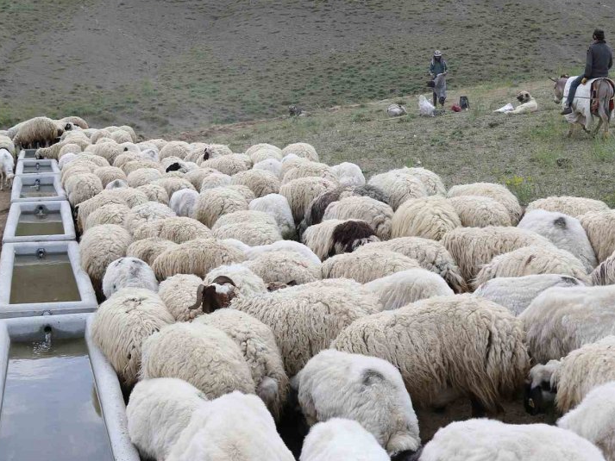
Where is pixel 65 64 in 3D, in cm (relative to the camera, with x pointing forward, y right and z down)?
(2988, -1015, -697)

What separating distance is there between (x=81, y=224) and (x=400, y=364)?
6.21 m

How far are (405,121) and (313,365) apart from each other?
13.3 metres

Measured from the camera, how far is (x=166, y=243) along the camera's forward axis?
24.7ft

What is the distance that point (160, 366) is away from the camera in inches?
190

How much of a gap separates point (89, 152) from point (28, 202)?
3232mm

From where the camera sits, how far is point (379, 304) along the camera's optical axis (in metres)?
5.51

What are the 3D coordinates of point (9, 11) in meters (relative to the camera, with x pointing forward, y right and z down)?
(35.48, -14.83, -10.91)

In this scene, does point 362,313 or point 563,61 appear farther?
point 563,61

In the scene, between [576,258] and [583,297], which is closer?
[583,297]

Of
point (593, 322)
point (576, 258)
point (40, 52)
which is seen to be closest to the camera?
point (593, 322)

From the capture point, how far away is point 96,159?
12.8 meters

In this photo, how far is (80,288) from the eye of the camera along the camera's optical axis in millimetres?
7228

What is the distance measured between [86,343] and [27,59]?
26.8 metres

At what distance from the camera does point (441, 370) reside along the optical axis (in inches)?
186

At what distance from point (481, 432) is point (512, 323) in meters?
1.52

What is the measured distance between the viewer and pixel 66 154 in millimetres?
13776

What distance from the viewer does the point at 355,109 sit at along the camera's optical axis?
72.2ft

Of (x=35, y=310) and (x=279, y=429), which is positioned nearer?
(x=279, y=429)

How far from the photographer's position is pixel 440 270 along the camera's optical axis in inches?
251

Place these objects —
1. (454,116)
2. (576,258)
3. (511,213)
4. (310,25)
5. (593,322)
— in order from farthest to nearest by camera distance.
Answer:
1. (310,25)
2. (454,116)
3. (511,213)
4. (576,258)
5. (593,322)

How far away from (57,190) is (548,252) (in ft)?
28.8

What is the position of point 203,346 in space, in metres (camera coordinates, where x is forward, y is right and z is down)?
(4.78, -0.70, 0.78)
